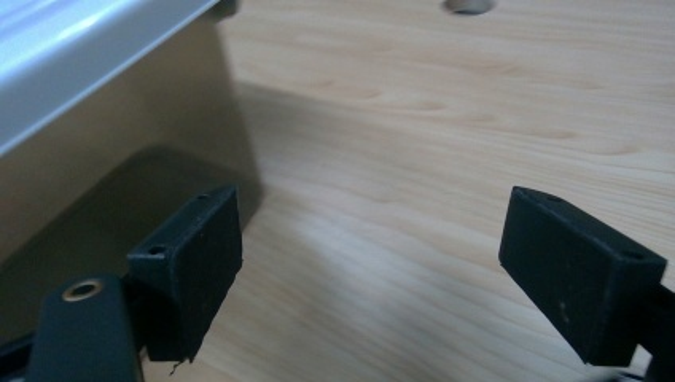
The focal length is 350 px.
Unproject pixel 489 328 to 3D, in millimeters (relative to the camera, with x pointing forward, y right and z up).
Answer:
(153, 68, -61)

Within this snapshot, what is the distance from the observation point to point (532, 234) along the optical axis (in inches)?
3.14

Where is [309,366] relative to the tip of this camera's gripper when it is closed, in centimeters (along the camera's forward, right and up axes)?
(3.9, -2.1, -7.1)

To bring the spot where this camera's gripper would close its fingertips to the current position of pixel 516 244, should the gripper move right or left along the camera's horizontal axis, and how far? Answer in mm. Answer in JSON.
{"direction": "right", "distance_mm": 36}

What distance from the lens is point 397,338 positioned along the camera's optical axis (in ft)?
0.509

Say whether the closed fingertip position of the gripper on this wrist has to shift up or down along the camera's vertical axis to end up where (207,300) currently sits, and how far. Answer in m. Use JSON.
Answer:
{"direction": "down", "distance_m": 0.017}

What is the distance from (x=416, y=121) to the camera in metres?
0.243

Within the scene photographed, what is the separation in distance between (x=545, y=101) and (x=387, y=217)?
5.81 inches

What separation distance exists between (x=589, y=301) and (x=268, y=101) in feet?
0.841

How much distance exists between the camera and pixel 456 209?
194 millimetres

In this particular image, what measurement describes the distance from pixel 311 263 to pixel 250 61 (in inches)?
8.82

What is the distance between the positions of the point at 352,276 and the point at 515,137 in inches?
5.50

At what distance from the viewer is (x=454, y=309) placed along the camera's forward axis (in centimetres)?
16.0

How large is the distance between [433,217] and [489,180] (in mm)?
43

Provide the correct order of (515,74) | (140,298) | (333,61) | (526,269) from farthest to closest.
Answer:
(333,61) > (515,74) > (526,269) > (140,298)

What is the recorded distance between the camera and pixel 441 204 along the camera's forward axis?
0.197 metres

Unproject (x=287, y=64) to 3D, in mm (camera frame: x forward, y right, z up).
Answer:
(313, -45, 114)

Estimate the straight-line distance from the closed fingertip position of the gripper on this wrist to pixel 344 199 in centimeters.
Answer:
9.5

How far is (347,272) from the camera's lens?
178 mm

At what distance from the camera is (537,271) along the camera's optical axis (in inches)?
3.09

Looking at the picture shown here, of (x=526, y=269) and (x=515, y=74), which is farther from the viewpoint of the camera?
(x=515, y=74)

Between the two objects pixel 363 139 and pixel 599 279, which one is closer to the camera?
pixel 599 279

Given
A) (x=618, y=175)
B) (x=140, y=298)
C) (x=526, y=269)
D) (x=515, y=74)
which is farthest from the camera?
(x=515, y=74)

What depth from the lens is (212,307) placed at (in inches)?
2.96

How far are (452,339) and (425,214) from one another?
0.068m

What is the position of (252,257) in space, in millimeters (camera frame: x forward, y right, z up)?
(191, -47, -37)
